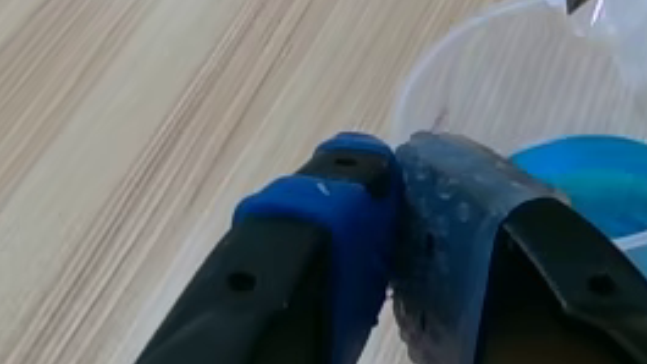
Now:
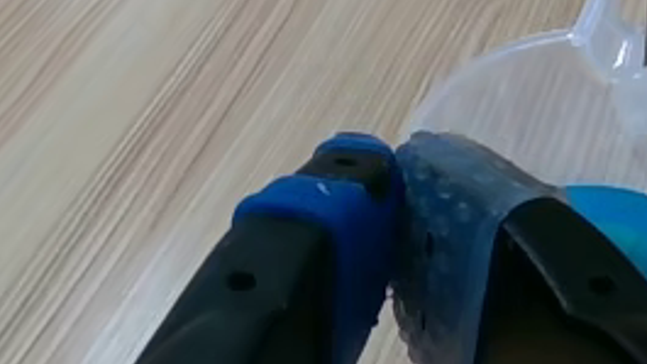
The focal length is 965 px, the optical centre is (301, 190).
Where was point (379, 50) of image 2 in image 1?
[397, 25]
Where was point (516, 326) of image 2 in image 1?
on the gripper
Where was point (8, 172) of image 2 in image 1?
[61, 160]
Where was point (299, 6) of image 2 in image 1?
out of view
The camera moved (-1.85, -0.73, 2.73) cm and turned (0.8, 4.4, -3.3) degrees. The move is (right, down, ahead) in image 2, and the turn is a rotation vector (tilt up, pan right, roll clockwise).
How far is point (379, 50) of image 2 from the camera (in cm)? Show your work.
Same point in image 1: (397, 25)
Lens distortion: small
Without the rotation = (397, 25) rotated by (-0.8, -4.4, 3.3) degrees = (331, 43)
Shift in x = 331 - 379 = -48 px
Pixels from centre = 331 - 301 = 30 px
Depth = (focal length * move right - pixels from centre * move ahead) / shift = (965 * (-1.85) - 30 * 2.73) / (-48) = (-1785.25 - 81.9) / (-48) = -1867.15 / (-48) = 38.9 cm
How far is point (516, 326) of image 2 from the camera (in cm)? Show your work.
Same point in image 1: it moves with the camera, so can't triangulate
Estimated depth ~ 9.6 cm
